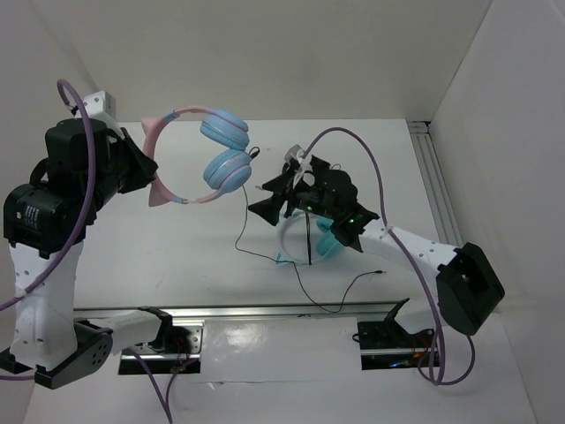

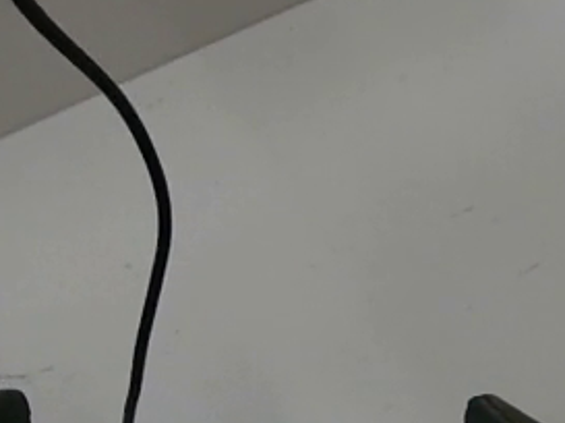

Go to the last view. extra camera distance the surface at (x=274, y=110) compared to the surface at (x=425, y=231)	0.124 meters
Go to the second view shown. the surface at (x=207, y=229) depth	0.575 meters
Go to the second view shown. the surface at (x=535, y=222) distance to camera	0.516 meters
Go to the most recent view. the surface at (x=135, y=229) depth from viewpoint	0.590 meters
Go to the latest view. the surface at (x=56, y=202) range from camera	0.631 meters
